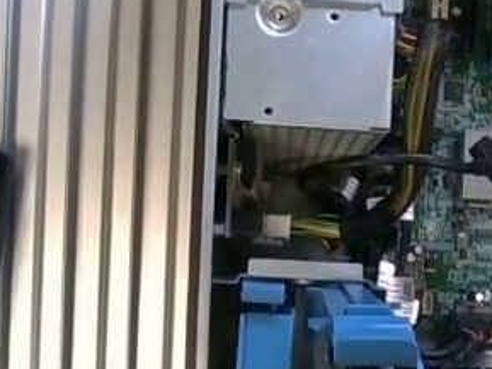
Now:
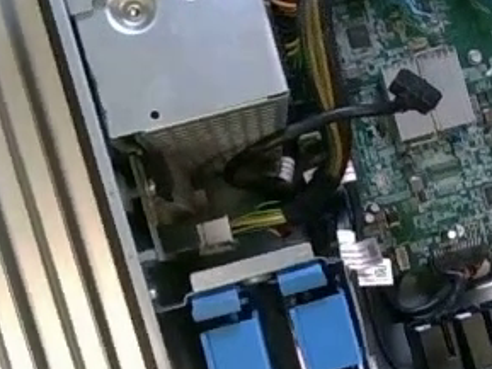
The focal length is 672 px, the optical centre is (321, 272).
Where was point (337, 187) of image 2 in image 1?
[394, 222]
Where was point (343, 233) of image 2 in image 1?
[385, 264]
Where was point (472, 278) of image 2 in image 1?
[484, 342]
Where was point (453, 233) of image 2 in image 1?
[480, 296]
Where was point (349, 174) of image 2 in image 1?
[409, 213]
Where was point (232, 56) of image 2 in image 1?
[351, 83]
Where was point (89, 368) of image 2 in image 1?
[111, 307]
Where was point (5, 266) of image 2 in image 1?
[68, 191]
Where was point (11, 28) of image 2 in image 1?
out of view
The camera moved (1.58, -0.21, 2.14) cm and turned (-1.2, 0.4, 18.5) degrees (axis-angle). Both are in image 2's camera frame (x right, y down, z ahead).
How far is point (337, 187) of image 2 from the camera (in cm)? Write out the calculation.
Match in image 1: (394, 222)
Lens distortion: small
Corrected for the turn = (394, 222) rotated by (1.2, -0.4, -18.5) degrees = (368, 188)
Parallax in x = 368 - 337 = 31 px
Pixels from centre = 368 - 321 = 47 px
Depth = (focal length · move right - pixels from centre · move ahead) / parallax = (672 · 1.58 - 47 · 2.14) / 31 = (1061.76 - 100.58) / 31 = 961.18 / 31 = 31.0 cm
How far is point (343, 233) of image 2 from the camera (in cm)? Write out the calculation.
Match in image 1: (385, 264)
Lens distortion: small
Corrected for the turn = (385, 264) rotated by (1.2, -0.4, -18.5) degrees = (372, 231)
Parallax in x = 372 - 343 = 29 px
Pixels from centre = 372 - 321 = 51 px
Depth = (focal length · move right - pixels from centre · move ahead) / parallax = (672 · 1.58 - 51 · 2.14) / 29 = (1061.76 - 109.14) / 29 = 952.62 / 29 = 32.8 cm
